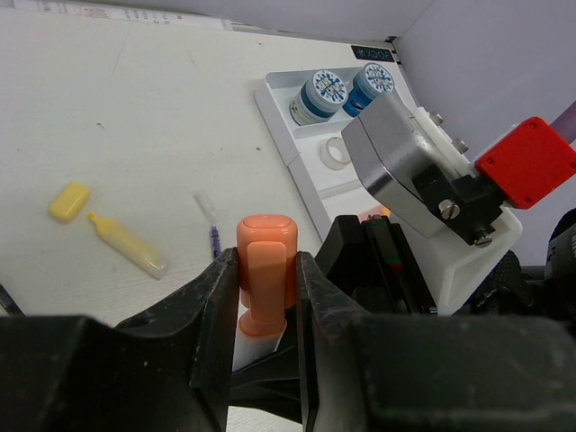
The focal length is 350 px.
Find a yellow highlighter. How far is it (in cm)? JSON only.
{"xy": [111, 231], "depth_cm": 38.1}
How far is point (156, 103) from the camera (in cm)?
46.9
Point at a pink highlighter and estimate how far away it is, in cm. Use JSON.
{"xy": [266, 238], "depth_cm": 13.2}
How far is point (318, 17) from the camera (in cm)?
65.8
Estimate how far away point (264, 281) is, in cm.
13.7
